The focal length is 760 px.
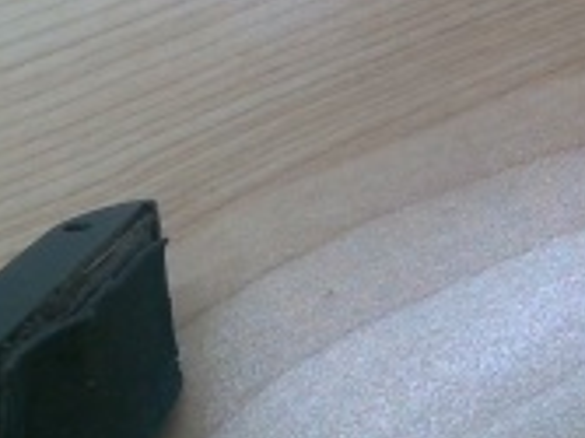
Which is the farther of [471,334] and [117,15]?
[117,15]

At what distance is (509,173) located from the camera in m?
0.114

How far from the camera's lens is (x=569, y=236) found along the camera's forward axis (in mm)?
108

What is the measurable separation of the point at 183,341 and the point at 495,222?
48mm

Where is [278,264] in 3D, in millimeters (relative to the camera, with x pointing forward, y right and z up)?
(112, -2, -7)

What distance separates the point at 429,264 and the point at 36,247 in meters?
0.052

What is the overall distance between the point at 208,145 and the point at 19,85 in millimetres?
32

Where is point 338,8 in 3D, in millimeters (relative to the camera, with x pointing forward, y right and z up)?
(131, 8, 35)

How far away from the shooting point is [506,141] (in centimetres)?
11.6

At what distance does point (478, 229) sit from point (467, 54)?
0.032 meters

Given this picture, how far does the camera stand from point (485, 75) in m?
0.122

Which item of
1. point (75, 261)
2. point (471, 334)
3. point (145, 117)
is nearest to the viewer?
point (75, 261)

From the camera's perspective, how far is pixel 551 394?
3.86 inches

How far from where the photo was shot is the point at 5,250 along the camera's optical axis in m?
0.118

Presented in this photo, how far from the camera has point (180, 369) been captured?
106 millimetres

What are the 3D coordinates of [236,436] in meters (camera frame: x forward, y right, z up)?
(0.102, -0.007, -0.029)

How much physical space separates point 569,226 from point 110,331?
2.60 inches

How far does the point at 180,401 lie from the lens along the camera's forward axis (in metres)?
0.105

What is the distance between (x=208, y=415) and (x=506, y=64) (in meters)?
0.072

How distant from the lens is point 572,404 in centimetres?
9.7

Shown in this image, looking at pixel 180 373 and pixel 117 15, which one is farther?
pixel 117 15

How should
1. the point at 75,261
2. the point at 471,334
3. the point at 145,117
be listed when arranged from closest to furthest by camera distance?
the point at 75,261 < the point at 471,334 < the point at 145,117
